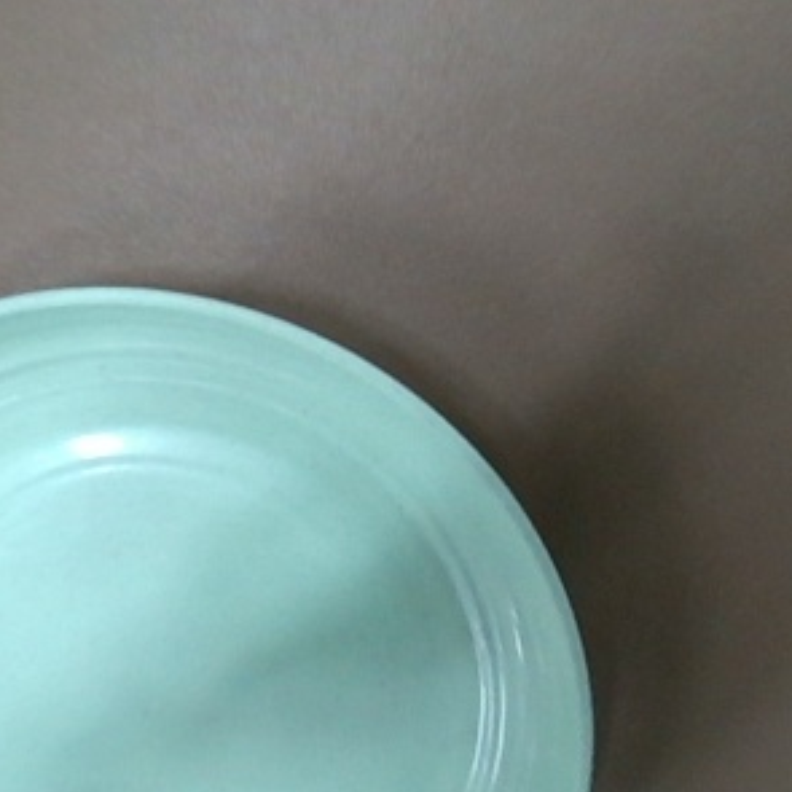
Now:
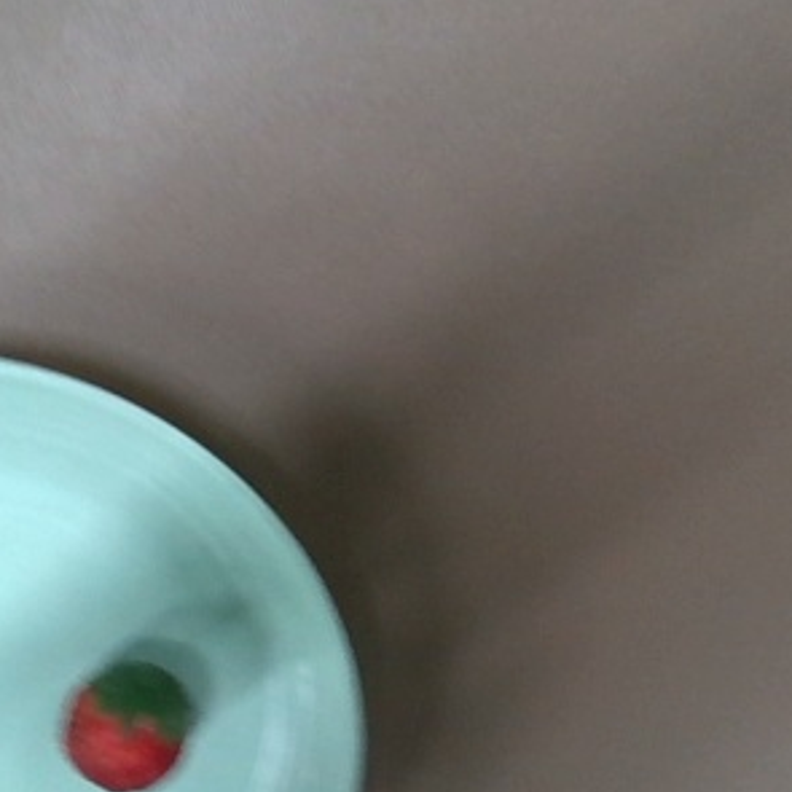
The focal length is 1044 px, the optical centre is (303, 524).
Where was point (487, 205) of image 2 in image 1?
[731, 66]
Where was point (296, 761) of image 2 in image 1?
[523, 754]
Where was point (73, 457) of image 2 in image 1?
[251, 408]
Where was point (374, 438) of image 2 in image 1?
[601, 366]
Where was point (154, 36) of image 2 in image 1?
out of view
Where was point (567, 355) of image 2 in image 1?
out of view
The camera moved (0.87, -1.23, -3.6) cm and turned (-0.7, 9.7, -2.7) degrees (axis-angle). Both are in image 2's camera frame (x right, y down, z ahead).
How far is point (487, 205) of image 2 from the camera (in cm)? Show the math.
In image 1: (731, 66)
Lens distortion: small
With the camera's turn undone = (731, 66) rotated by (0.7, -9.7, 2.7) degrees = (558, 91)
Parallax in y = 91 - 205 = -114 px
Pixels from centre = 91 - 524 = -433 px
Depth = (focal length * move down - pixels from centre * move ahead) / parallax = (1044 * (-1.23) - (-433) * (-3.6)) / (-114) = (-1284.12 - 1558.8) / (-114) = -2842.92 / (-114) = 24.9 cm
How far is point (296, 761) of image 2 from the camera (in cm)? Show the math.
In image 1: (523, 754)
Lens distortion: small
With the camera's turn undone = (523, 754) rotated by (0.7, -9.7, 2.7) degrees = (332, 742)
Parallax in x = 332 - 296 = 36 px
Pixels from centre = 332 - 303 = 29 px
Depth = (focal length * move right - pixels from centre * move ahead) / parallax = (1044 * 0.87 - 29 * (-3.6)) / 36 = (908.28 - (-104.4)) / 36 = 1012.68 / 36 = 28.1 cm
